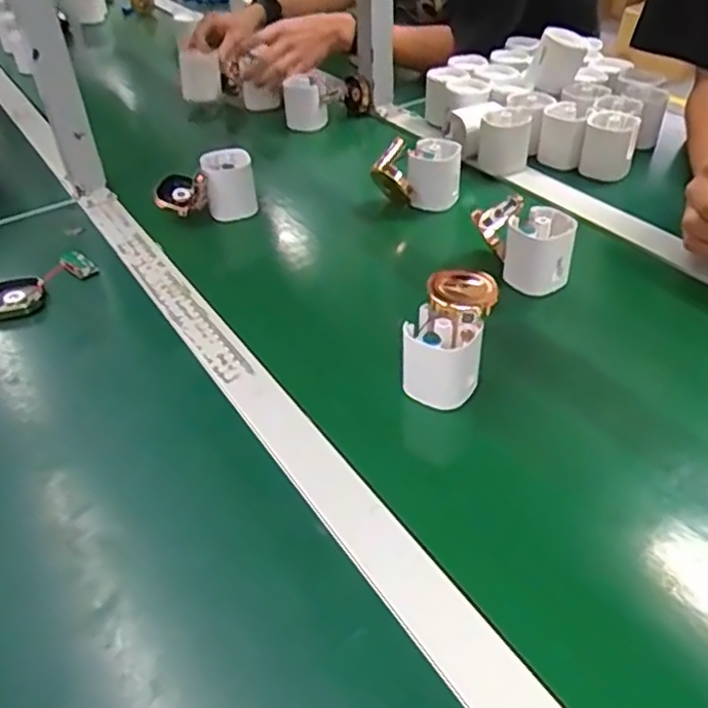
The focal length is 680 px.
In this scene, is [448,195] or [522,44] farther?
[522,44]

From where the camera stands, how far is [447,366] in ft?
1.659

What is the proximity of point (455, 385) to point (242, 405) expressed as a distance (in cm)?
16.6

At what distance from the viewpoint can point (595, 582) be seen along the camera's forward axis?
1.873ft

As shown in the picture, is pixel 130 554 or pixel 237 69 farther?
pixel 237 69

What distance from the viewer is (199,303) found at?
63.8 centimetres

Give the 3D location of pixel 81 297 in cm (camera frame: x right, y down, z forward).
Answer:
(-26.7, -5.6, 66.3)

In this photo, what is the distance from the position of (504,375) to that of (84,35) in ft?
4.176

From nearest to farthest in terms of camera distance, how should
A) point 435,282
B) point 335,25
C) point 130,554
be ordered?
1. point 130,554
2. point 435,282
3. point 335,25

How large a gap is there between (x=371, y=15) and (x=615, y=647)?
0.803m

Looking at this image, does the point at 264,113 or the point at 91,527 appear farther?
the point at 264,113

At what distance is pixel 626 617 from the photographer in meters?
0.563

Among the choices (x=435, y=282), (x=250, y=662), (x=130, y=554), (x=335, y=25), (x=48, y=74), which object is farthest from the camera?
(x=335, y=25)

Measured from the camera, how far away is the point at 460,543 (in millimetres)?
573

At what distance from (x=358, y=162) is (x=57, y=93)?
0.447 m

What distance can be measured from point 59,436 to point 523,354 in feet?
1.341

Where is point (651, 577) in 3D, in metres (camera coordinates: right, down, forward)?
(0.248, 0.186, 0.565)

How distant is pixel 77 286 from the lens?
26.28 inches

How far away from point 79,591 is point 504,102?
0.735 m

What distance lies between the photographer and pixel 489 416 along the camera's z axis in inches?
22.86

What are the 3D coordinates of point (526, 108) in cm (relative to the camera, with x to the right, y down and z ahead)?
(20.9, -29.7, 81.9)

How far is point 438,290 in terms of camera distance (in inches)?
20.34

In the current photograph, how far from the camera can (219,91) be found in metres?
1.051
